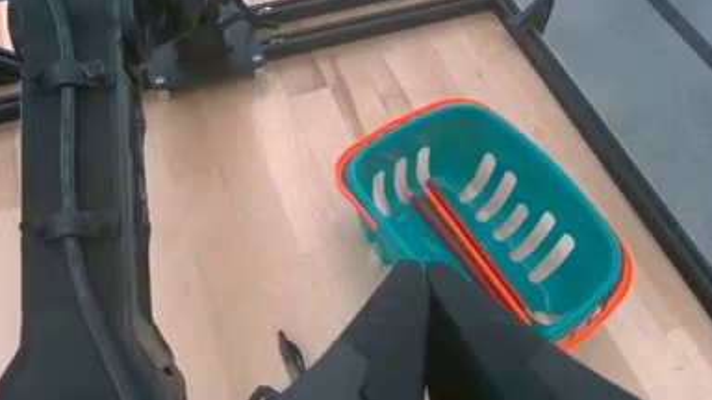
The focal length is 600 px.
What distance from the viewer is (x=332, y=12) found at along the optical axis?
0.738m

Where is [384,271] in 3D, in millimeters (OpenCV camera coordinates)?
(27, 66, 563)

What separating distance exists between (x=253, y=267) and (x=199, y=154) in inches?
5.62

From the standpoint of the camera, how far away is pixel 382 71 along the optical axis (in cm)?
69.8

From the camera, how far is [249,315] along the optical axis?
534 mm

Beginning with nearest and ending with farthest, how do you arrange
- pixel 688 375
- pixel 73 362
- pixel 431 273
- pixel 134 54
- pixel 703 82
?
pixel 431 273 < pixel 73 362 < pixel 134 54 < pixel 688 375 < pixel 703 82

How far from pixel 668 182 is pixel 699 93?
15.86 inches

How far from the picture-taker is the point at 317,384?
0.207ft

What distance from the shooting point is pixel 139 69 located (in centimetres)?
26.5

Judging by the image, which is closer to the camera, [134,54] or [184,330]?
[134,54]

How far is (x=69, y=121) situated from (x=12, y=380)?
0.329 ft

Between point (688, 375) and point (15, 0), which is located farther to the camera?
point (688, 375)

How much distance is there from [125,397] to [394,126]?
36.9 centimetres

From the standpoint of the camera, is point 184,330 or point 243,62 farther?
point 243,62

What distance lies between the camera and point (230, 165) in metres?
0.619

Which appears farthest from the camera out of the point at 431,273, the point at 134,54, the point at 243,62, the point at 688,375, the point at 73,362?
the point at 243,62

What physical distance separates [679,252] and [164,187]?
50.4 cm

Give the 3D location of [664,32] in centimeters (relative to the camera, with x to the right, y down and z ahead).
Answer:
(105.8, -57.5, 203.3)

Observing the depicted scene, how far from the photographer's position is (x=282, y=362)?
51.3 cm

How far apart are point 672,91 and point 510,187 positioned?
5.276 ft

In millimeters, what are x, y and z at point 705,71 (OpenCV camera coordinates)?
(1148, -423, 1945)

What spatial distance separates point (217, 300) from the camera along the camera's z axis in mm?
540

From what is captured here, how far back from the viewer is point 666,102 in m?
1.861
